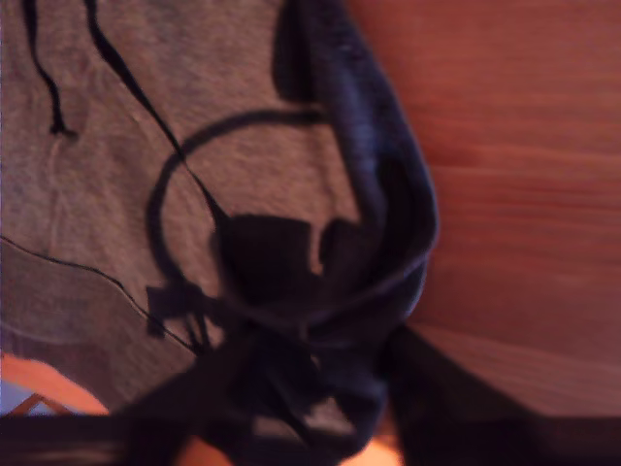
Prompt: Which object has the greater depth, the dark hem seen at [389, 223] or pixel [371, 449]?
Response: Pixel [371, 449] is the more distant one.

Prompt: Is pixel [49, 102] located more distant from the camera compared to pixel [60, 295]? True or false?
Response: False

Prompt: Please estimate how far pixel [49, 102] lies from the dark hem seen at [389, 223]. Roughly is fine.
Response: I'd say 131 millimetres.

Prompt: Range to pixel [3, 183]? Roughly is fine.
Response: Around 180 millimetres.

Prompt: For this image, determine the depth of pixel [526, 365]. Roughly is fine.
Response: Maybe 118 millimetres.

